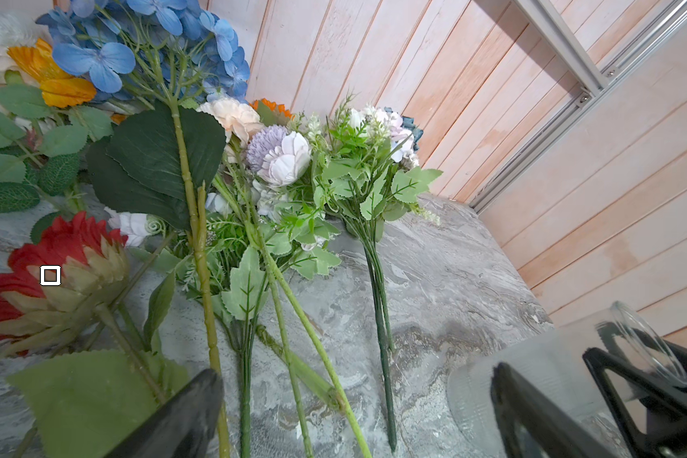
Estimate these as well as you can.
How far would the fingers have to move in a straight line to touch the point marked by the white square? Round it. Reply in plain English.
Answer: The point marked by the white square sits 19 centimetres from the gripper's fingertips.
